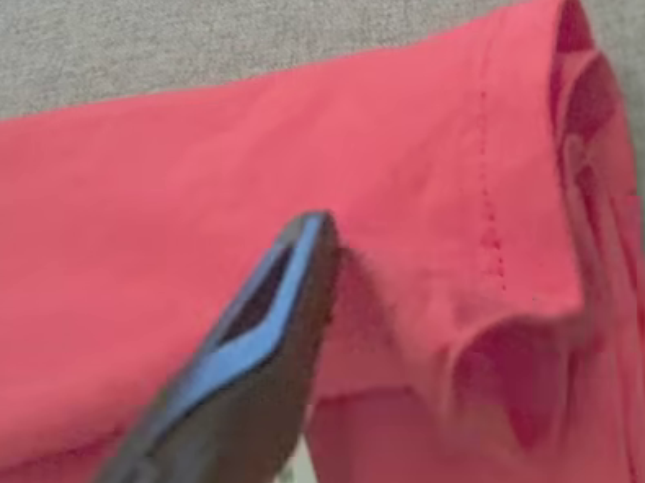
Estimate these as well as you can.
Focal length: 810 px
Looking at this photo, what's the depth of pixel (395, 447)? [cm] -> about 13.6 centimeters
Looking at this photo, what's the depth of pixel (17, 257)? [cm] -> about 18.9 centimeters
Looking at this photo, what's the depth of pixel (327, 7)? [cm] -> about 19.4 centimeters
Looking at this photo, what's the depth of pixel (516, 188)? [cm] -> about 12.9 centimeters
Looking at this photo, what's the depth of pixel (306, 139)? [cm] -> about 16.2 centimeters
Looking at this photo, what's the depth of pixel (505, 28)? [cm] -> about 14.5 centimeters
